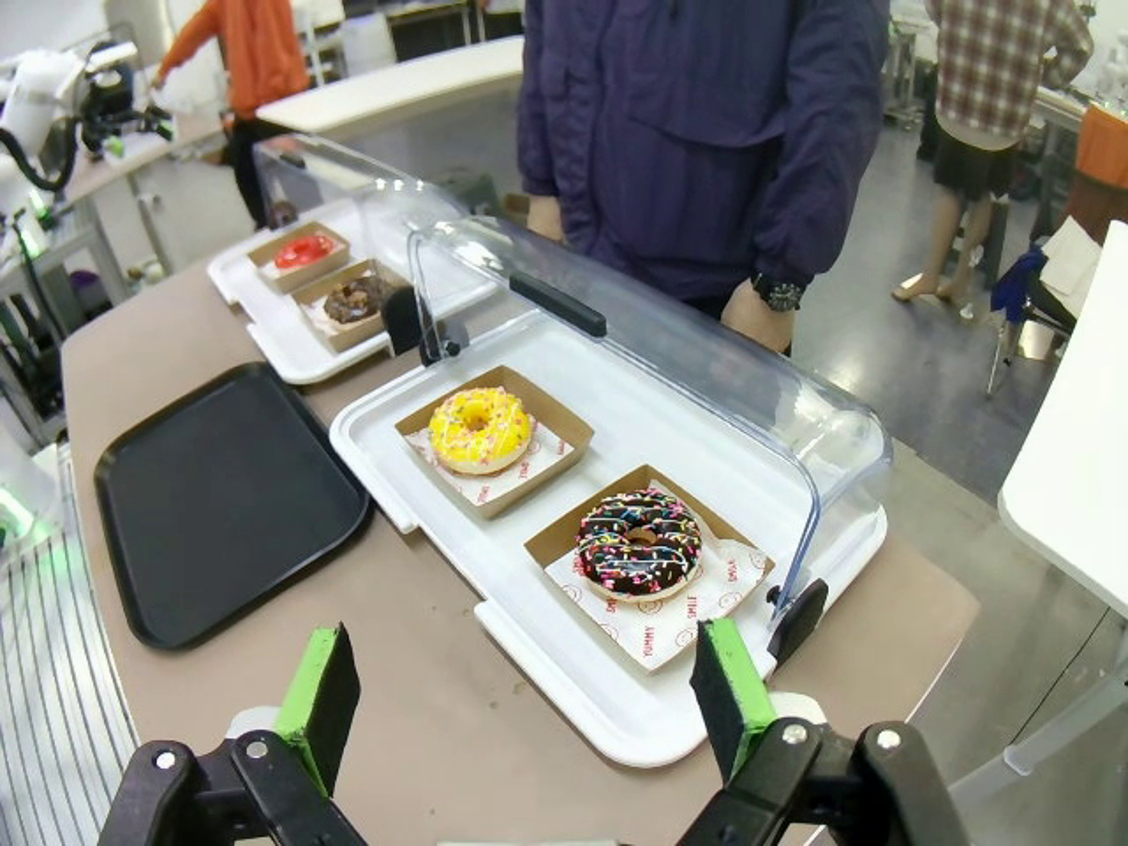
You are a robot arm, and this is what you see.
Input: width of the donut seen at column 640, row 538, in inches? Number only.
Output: 3.5
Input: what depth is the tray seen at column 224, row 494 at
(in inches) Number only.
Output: 22.7
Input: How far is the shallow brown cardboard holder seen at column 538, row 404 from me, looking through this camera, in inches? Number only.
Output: 23.8
